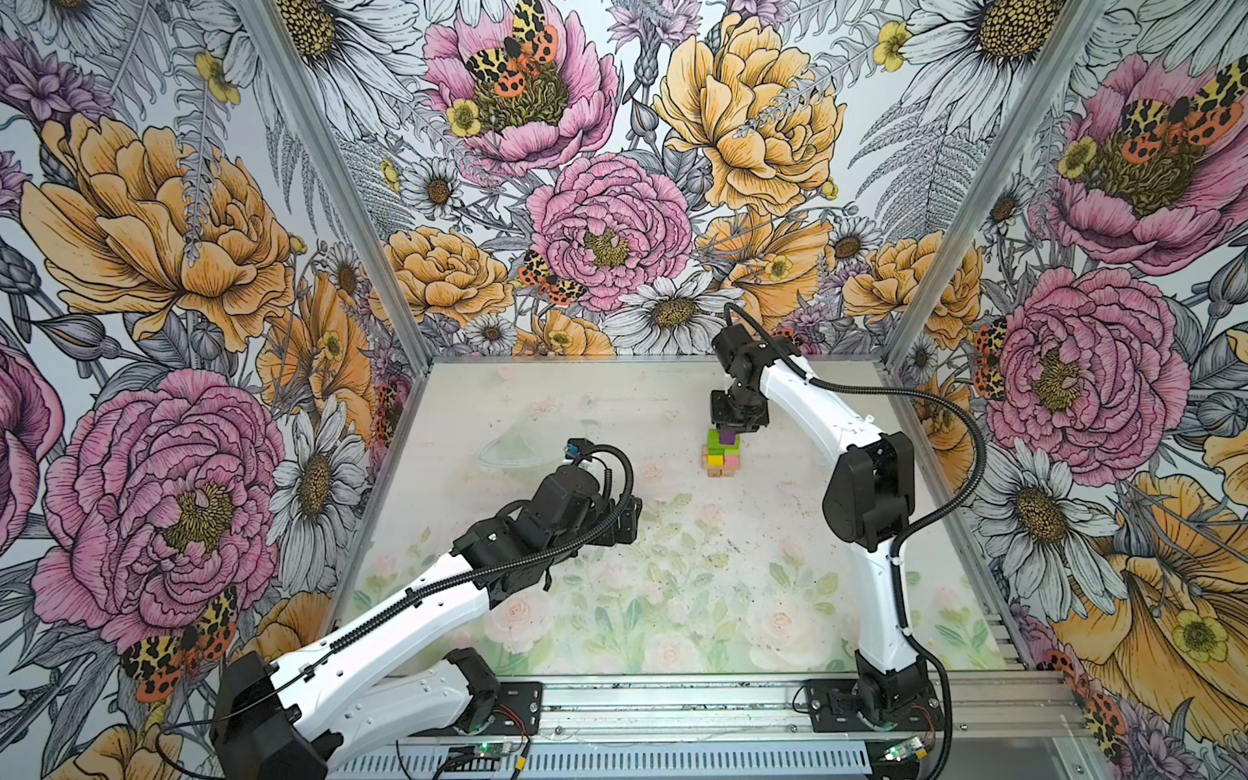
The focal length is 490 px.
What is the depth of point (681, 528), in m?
0.95
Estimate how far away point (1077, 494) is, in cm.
76.2
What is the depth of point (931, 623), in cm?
84.4
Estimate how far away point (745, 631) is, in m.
0.83
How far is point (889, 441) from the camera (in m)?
0.58
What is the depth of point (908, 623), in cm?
63.0
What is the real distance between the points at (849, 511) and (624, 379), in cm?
71.0
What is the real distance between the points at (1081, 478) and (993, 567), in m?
0.27
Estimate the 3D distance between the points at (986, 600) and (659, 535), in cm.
59.3
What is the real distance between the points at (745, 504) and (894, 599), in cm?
38.4
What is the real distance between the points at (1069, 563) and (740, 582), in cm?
51.2
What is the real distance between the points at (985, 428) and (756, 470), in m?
0.44
